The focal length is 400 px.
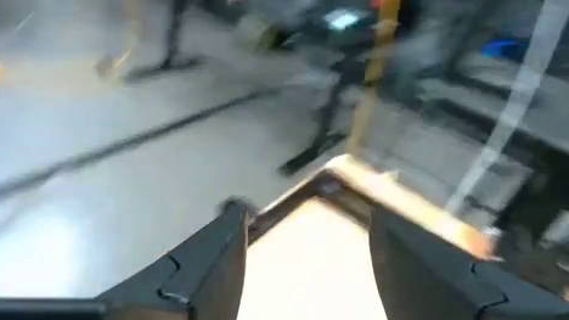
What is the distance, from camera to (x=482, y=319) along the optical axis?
0.195 feet

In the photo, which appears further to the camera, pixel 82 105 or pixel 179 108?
pixel 179 108

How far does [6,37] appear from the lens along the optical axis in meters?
2.808

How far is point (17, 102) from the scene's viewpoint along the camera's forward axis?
220.9cm

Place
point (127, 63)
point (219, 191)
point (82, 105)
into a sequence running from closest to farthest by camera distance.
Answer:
point (219, 191) → point (82, 105) → point (127, 63)

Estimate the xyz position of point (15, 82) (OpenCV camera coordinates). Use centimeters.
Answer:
(-167.3, -48.3, 236.1)

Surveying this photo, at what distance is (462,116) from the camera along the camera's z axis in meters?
0.957

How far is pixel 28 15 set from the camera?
3.209m

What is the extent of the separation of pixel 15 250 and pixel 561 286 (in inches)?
66.23

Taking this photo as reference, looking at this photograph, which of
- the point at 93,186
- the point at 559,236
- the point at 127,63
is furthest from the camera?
the point at 127,63

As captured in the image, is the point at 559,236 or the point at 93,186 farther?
the point at 93,186

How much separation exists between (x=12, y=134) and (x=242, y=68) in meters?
1.893

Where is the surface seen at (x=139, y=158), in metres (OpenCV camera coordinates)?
(-0.782, -0.007, 2.089)

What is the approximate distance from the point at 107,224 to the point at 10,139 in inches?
31.13

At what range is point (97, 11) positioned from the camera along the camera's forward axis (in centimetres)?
367.3

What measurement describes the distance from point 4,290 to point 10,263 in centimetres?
11.6

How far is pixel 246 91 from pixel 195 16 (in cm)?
175.0

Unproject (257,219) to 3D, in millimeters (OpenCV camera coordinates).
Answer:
(-42, 90, 599)

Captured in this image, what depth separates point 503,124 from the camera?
0.897m

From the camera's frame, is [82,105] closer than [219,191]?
No

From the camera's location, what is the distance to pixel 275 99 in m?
3.094

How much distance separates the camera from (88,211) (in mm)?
1706

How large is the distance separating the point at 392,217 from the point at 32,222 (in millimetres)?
1843
